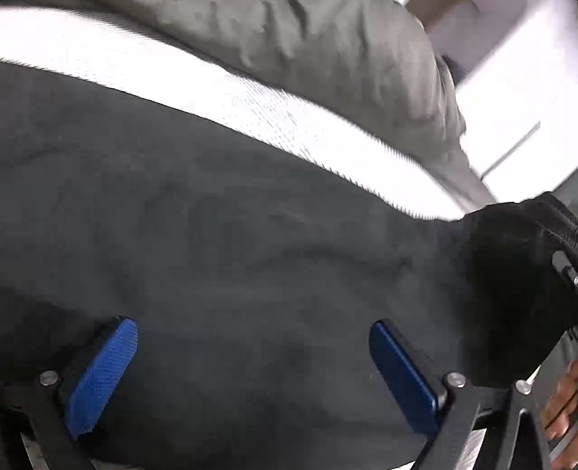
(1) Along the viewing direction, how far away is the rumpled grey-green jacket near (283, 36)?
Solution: Approx. 37.2 cm.
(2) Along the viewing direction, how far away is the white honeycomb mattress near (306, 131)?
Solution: Approx. 40.1 cm.
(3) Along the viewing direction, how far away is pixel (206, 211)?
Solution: Approx. 18.5 cm.
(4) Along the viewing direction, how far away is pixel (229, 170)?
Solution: Approx. 21.6 cm.
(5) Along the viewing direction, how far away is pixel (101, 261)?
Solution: Approx. 12.4 cm.
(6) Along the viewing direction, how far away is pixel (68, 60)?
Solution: Approx. 21.5 cm.
